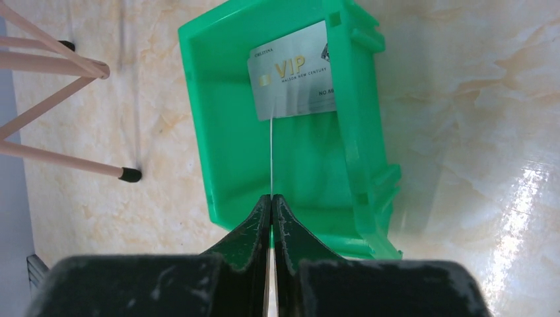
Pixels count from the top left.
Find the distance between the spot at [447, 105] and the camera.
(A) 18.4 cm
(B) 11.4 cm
A
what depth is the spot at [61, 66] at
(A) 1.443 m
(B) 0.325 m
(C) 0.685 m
B
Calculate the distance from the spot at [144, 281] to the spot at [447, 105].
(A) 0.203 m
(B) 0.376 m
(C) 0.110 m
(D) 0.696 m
A
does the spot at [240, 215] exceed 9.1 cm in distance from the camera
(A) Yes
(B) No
A
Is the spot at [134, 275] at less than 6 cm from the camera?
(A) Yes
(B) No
A
